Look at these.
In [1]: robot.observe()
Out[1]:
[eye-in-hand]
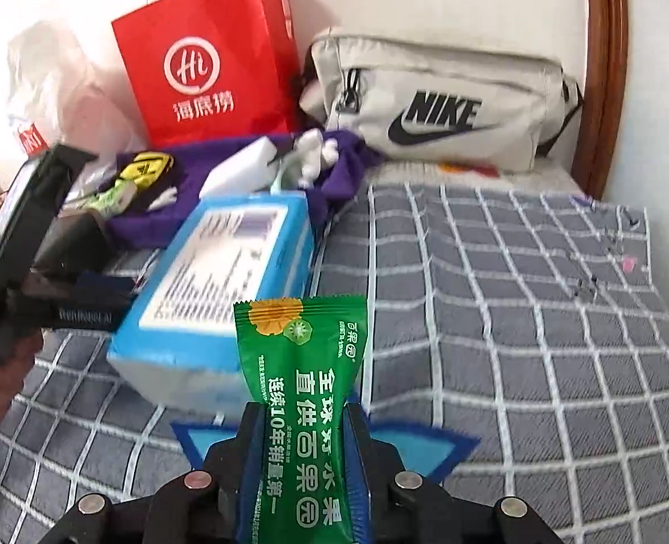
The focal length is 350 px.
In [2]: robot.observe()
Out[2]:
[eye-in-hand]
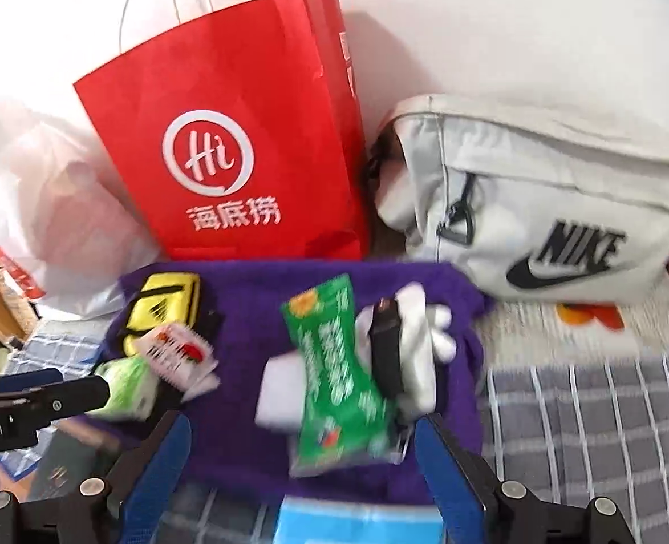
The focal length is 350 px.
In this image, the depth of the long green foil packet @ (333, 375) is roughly 207 mm.
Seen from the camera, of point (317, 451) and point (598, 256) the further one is point (598, 256).
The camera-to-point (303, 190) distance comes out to 292 mm.
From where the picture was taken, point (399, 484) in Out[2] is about 185 mm away.
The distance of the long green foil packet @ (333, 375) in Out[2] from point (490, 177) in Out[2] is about 192 mm.
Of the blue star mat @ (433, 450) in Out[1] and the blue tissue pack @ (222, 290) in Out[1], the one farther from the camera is the blue tissue pack.
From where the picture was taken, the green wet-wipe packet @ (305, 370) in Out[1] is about 122 mm away.
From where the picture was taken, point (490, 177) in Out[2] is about 253 mm away.
